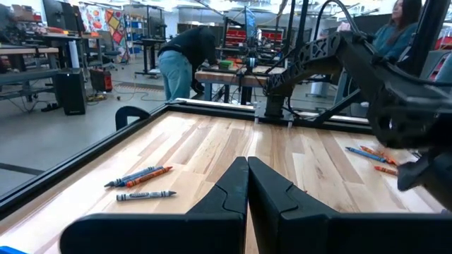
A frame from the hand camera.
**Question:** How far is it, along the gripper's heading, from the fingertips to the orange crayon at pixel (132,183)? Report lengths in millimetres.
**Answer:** The orange crayon at pixel (132,183): 243 mm.

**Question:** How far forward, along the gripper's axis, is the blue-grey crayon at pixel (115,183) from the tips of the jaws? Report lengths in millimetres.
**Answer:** 238 mm or so.

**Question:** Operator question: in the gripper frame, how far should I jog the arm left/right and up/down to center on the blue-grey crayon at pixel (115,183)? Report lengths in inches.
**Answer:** To center the blue-grey crayon at pixel (115,183) on the tool axis, the gripper moves 8.0 in left and 6.5 in down.

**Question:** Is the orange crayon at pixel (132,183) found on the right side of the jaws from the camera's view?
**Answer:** No.

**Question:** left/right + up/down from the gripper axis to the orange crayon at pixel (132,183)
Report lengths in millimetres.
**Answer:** The sideways and vertical offset from the gripper's axis to the orange crayon at pixel (132,183) is 176 mm left and 168 mm down.

